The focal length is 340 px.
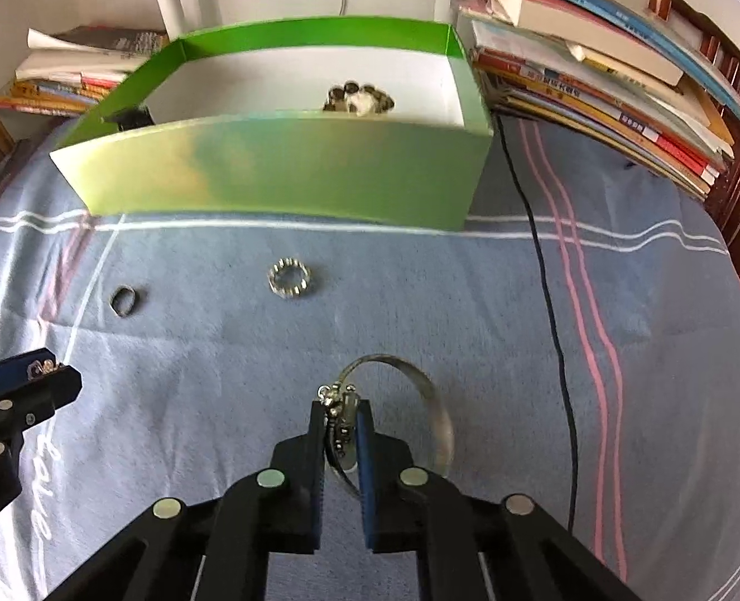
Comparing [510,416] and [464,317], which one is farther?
[464,317]

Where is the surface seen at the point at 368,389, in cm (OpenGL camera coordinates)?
(0.0, -4.0, -15.1)

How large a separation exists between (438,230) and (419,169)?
47 millimetres

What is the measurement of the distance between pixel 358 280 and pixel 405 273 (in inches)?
1.00

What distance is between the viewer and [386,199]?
180 millimetres

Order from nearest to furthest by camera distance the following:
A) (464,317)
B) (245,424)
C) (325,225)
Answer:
(245,424), (464,317), (325,225)

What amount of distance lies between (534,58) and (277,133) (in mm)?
212

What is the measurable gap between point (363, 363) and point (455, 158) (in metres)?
0.105

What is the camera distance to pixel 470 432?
0.142 meters

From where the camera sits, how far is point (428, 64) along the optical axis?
267mm

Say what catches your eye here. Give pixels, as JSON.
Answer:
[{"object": "silver bangle", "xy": [430, 408]}, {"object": "black cable", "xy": [543, 274]}]

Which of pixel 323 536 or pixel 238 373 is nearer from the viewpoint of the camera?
pixel 323 536

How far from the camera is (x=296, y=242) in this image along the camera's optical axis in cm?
19.0

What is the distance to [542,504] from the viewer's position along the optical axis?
124 millimetres

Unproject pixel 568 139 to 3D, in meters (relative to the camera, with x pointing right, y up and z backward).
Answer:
(0.178, 0.145, -0.243)

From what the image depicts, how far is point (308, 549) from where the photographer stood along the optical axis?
0.190 ft

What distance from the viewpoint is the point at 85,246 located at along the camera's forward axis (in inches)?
7.48

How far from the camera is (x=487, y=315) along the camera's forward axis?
171mm
